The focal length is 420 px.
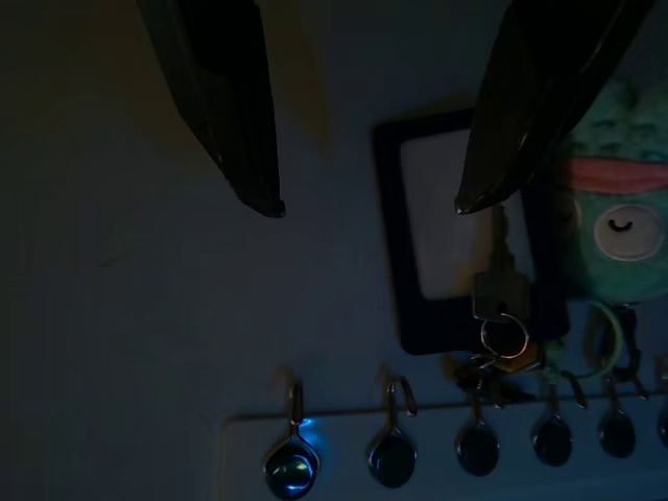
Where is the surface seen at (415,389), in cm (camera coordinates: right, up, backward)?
(3.2, -6.1, -19.2)

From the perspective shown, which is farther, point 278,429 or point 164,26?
point 278,429

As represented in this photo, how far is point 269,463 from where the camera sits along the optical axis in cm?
16.5

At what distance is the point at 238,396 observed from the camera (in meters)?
0.167

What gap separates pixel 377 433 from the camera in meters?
0.183

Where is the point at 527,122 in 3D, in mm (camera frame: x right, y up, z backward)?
(33, 25, -77)

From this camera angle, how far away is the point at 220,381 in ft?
0.542

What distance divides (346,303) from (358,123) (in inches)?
3.22

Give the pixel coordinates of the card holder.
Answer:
(449, 235)

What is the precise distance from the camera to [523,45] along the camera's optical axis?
2.99 inches

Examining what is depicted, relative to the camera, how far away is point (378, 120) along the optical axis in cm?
19.3

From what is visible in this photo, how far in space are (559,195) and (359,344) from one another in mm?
114

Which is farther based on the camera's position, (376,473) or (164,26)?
(376,473)

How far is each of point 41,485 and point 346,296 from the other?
0.436ft

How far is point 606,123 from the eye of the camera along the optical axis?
185 millimetres

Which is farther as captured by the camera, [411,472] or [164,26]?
[411,472]

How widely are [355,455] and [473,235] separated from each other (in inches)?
4.33

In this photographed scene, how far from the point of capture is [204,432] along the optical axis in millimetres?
161
